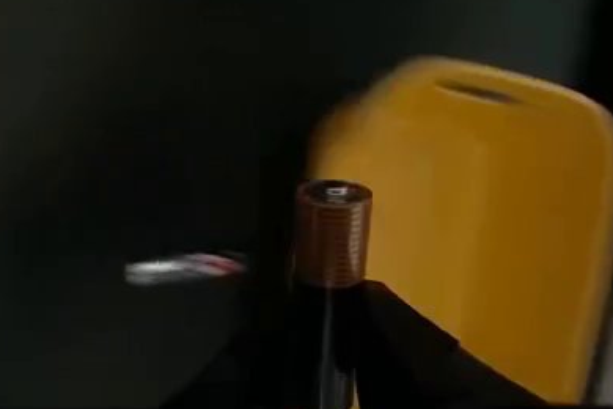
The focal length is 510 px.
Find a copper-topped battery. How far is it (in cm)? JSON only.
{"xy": [330, 202], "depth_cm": 8.7}
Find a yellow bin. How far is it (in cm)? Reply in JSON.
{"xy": [488, 154], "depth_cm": 21.8}
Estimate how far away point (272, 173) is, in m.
0.210
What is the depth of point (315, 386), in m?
0.093
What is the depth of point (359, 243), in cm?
9.0
